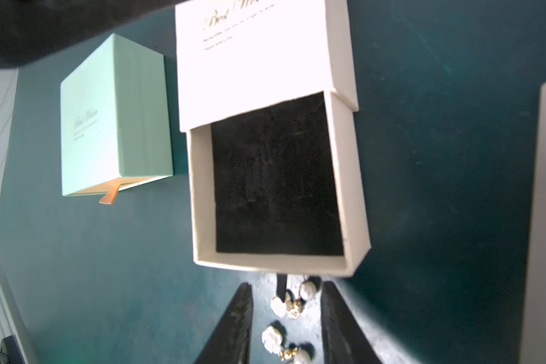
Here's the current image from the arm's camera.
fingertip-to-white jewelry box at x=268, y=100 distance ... 7 cm
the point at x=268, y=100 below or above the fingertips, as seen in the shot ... above
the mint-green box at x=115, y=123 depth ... 15 cm
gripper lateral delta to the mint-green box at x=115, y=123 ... 11 cm to the left
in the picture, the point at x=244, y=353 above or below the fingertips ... below
